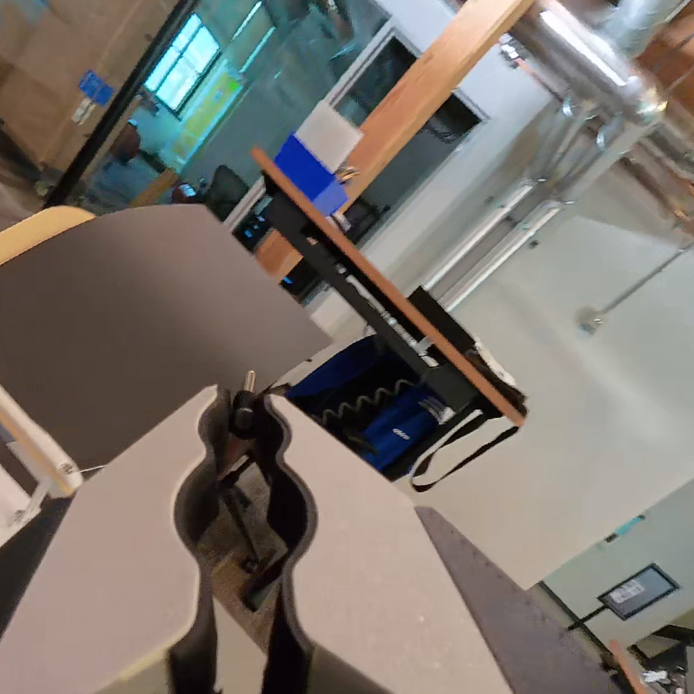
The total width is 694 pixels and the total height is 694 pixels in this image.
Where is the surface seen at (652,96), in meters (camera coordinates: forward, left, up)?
(3.013, -1.304, 1.062)

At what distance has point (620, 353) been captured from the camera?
4638mm

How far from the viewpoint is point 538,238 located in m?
4.711

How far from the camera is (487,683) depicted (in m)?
0.064

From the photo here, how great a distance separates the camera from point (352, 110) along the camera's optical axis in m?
4.987

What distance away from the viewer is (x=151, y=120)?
16.266 ft

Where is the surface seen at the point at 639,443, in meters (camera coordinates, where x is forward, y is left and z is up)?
(4.607, -2.160, -0.789)

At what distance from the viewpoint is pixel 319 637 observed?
0.066 m

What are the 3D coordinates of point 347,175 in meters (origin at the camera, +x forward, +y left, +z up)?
(1.916, 0.025, 0.526)

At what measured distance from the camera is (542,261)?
4.703 metres

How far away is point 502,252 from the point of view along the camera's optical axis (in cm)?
455.4

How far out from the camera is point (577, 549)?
4.631 meters

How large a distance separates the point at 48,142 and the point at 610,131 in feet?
10.822

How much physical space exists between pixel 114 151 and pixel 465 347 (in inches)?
150.86
